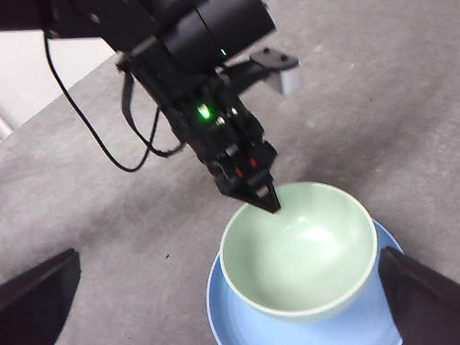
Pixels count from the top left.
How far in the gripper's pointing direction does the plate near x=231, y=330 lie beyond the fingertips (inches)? About 8 inches.
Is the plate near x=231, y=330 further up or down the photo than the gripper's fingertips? The plate near x=231, y=330 is further down in the photo.
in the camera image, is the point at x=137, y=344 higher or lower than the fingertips The point at x=137, y=344 is lower in the camera image.
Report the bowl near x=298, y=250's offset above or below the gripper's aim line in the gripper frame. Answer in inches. It's 6 inches down in the gripper's frame.
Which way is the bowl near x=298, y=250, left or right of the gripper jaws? Pretty sure it's right.
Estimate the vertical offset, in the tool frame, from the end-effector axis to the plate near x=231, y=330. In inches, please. 9 inches down relative to the gripper axis.
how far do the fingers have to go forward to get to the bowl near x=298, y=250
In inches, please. Approximately 9 inches.
